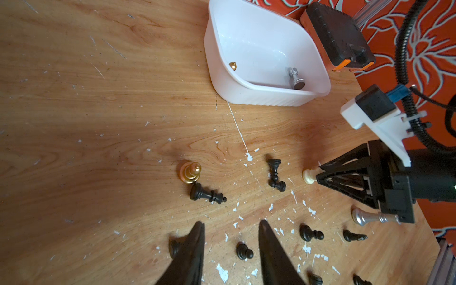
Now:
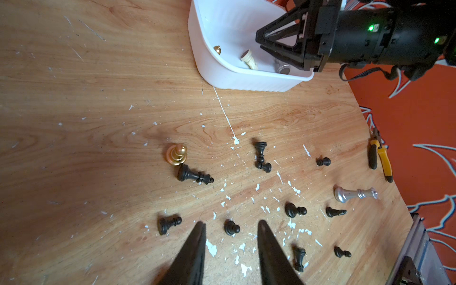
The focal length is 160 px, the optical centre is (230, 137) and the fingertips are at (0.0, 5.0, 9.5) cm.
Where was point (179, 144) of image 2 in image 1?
[193, 162]
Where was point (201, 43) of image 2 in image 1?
[216, 58]
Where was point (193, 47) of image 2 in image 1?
[209, 63]
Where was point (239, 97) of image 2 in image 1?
[253, 112]
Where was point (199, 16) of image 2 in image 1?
[216, 33]
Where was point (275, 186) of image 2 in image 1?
[289, 206]
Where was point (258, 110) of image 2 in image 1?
[272, 125]
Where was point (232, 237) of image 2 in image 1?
[244, 262]
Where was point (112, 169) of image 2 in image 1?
[126, 187]
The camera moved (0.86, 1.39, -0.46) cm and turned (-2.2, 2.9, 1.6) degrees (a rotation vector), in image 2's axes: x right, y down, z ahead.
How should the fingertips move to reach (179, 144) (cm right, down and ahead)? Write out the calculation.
Match in image 1: (193, 162)
Lens distortion: small
Corrected for the turn = (193, 162) rotated by (2.2, -2.9, -1.6) degrees = (185, 157)
Disparity in y = 157 − 144 = 13 px
Pixels from centre = 157 − 137 = 20 px
Depth = (focal length × move down − pixels from centre × move ahead) / disparity = (160 × 1.39 − 20 × (-0.46)) / 13 = (222.4 − (-9.2)) / 13 = 231.6 / 13 = 17.8 cm
Right of the camera = (x − centre x) × depth / focal length = (179 − 230) × 17.8 / 160 = -5.7 cm
Down from the camera = (y − centre y) × depth / focal length = (144 − 137) × 17.8 / 160 = 0.8 cm
From the fingertips = (right, down, depth) − fingertips = (-5.7, 0.8, 17.8) − (0.0, 5.0, 9.5) = (-5.7, -4.2, 8.3) cm
Would the fingertips close on that exact spot? no
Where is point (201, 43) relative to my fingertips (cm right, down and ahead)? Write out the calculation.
Match in image 1: (216, 58)
Lens distortion: small
Corrected for the turn = (216, 58) rotated by (2.2, -2.9, -1.6) degrees = (205, 50)
Disparity in y = 50 − 43 = 7 px, too small to triangulate
Estimated depth ≈ 21.7 cm
Right of the camera ≈ -4.0 cm
Down from the camera ≈ -12.0 cm
From the fingertips = (right, down, depth) − fingertips = (-4.0, -12.0, 21.7) − (0.0, 5.0, 9.5) = (-4.0, -17.0, 12.2) cm
Would the fingertips close on that exact spot? no
